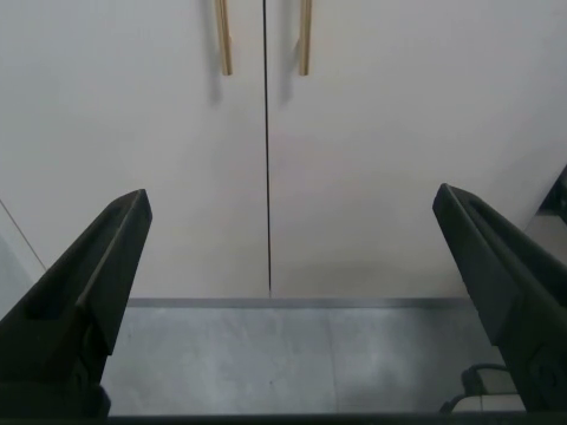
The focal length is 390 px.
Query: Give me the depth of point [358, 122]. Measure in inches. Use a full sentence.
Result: Looking through the camera, point [358, 122] is about 18 inches away.
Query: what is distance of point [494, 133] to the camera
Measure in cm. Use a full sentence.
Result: From the viewpoint of this photo, point [494, 133] is 47 centimeters away.
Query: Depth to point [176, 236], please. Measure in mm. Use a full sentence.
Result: Measured from the camera, point [176, 236] is 564 millimeters away.
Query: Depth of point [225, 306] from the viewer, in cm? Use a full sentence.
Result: Along the camera's viewing axis, point [225, 306] is 79 centimeters out.
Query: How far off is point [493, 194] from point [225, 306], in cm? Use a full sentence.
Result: The 3D distance between point [225, 306] and point [493, 194] comes to 53 centimeters.
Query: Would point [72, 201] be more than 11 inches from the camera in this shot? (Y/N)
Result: Y
